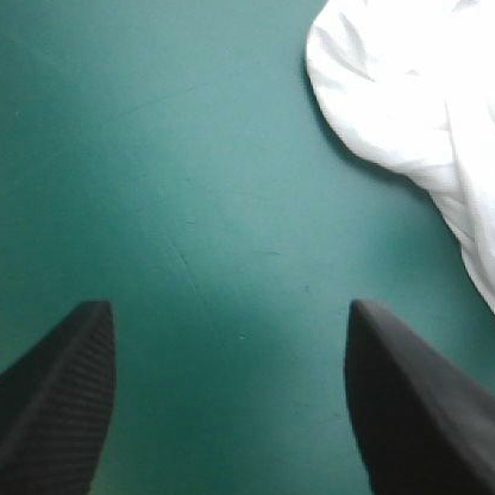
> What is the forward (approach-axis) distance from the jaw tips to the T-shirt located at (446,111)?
About 8 in.
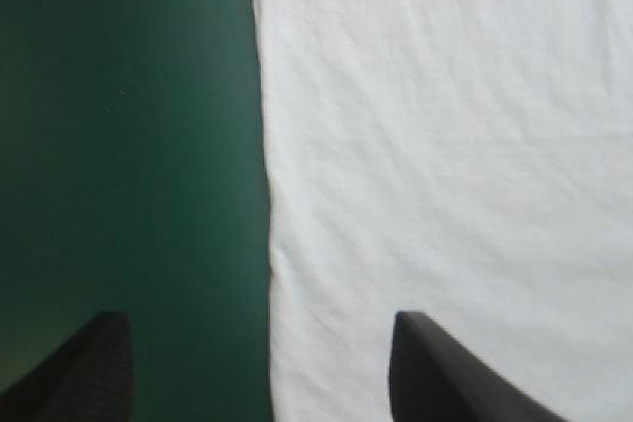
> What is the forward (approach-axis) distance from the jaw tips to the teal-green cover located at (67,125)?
About 9 in.
